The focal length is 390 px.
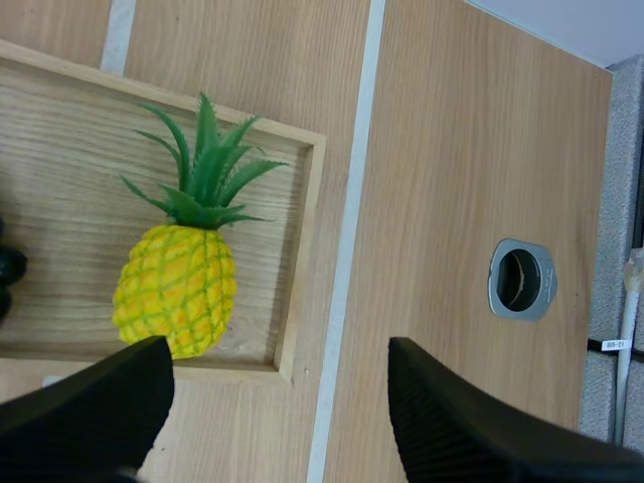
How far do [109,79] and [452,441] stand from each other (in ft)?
0.753

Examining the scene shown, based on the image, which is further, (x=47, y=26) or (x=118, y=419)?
(x=47, y=26)

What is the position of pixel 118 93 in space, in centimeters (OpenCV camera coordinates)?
(-11.3, -8.4, 21.2)

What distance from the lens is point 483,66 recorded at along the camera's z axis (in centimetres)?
33.1

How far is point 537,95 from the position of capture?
0.355m

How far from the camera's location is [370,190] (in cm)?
29.2

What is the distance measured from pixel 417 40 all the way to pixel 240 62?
0.144m

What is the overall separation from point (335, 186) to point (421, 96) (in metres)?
0.106

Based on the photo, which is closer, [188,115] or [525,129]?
[188,115]

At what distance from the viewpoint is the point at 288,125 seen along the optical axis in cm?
26.8

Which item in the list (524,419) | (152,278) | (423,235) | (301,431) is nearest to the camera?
(524,419)

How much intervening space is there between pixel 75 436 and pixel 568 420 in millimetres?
427

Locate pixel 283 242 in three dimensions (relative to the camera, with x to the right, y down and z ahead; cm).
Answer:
(-2.7, -0.2, 25.8)

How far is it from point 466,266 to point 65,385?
0.981ft

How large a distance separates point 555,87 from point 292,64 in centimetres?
25.9

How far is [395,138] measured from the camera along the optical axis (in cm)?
30.0

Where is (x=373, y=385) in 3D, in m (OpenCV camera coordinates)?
(0.037, 0.106, 0.293)

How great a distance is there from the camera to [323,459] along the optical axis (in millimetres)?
278

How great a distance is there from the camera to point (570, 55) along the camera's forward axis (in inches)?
14.60

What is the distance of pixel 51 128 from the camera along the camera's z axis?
0.210 m

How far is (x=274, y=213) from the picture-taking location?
256 mm

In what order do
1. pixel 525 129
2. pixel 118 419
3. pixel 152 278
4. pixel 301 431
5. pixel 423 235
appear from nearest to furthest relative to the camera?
1. pixel 118 419
2. pixel 152 278
3. pixel 301 431
4. pixel 423 235
5. pixel 525 129
